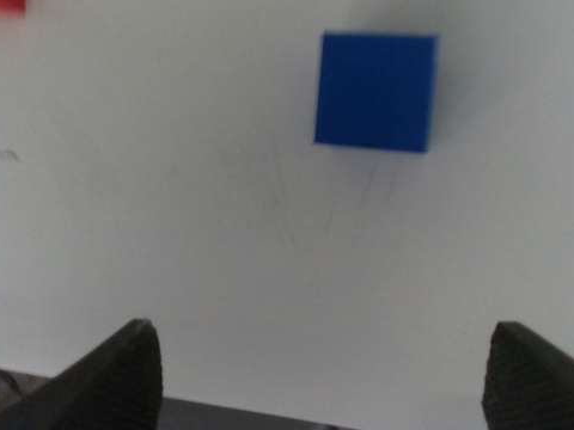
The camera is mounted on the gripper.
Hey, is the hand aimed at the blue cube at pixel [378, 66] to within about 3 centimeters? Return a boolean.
false

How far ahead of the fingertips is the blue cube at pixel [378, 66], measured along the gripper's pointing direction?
about 0.150 meters

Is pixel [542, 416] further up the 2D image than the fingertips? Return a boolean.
false

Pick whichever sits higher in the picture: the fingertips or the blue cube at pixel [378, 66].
the blue cube at pixel [378, 66]

